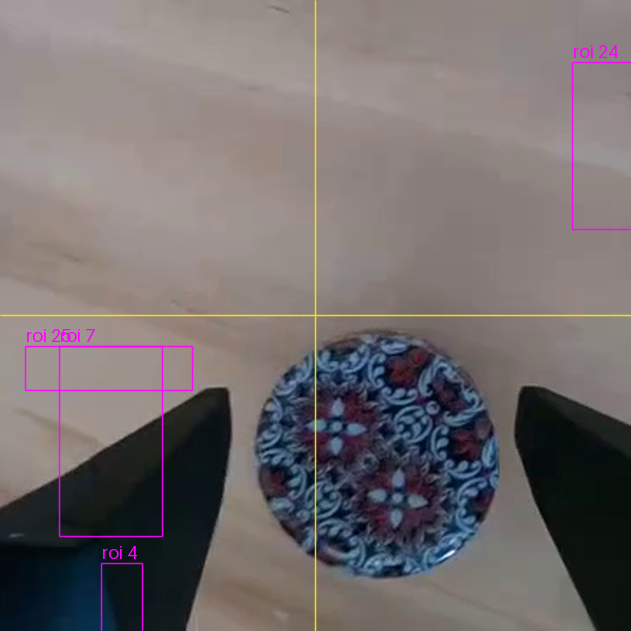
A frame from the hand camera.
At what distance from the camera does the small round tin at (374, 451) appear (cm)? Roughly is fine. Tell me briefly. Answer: Approximately 14 centimetres.
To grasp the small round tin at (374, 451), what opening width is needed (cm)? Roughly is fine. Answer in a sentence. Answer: It's about 6 centimetres across.
